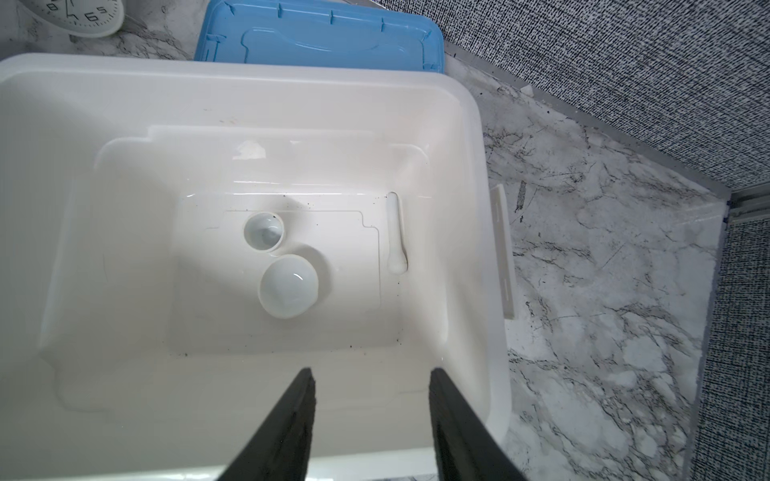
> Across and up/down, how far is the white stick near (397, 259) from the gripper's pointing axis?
Right 1.3 inches / down 3.7 inches.
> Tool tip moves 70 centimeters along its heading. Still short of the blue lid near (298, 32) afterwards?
No.
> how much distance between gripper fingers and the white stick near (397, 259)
9.6 inches.
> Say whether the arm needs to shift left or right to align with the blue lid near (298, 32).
Left.
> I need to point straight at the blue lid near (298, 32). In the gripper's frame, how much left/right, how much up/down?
Left 4.1 inches / up 6.0 inches.
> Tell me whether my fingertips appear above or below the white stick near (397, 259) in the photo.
Below.
